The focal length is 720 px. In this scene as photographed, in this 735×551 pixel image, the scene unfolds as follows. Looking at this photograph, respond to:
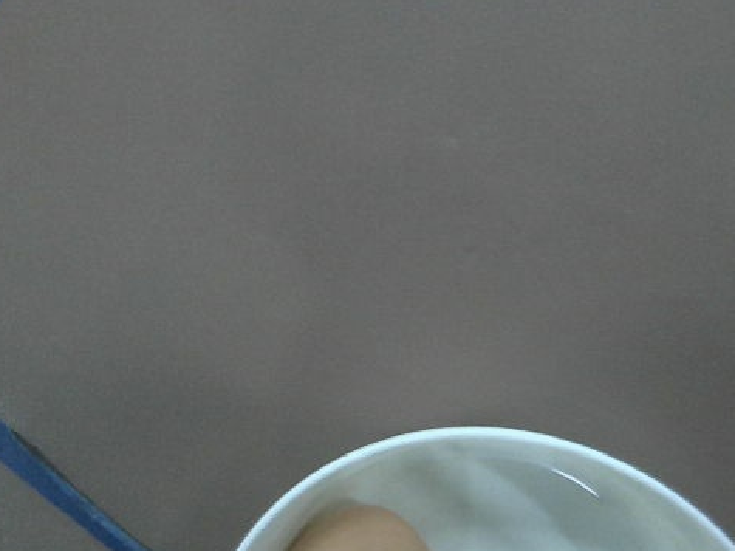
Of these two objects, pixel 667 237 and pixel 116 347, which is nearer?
pixel 667 237

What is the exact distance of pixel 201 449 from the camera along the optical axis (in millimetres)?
201

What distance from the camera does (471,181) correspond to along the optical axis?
0.186 meters

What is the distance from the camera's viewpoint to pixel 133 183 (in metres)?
0.203

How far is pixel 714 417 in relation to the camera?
17.7 centimetres

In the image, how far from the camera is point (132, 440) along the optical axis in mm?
205

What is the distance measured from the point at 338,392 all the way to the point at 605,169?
0.090 metres

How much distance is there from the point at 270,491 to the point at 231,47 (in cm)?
12.2

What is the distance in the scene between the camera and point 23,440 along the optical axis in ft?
0.691

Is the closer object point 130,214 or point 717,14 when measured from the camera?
point 717,14

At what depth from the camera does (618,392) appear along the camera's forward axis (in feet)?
0.595

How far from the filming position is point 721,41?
0.574ft

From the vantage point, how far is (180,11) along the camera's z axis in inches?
7.83

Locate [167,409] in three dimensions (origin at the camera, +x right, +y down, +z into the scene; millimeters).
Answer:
(-56, 37, 203)

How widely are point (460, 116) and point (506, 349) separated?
0.202ft

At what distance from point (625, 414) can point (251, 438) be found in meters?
0.099

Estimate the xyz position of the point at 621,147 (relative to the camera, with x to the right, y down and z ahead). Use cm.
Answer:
(6.4, -3.2, 18.0)

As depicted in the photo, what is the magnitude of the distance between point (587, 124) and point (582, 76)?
12mm

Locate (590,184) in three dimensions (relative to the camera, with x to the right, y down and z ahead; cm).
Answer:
(5.6, -2.3, 18.1)

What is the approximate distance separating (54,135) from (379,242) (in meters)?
0.099

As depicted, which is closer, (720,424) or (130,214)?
(720,424)
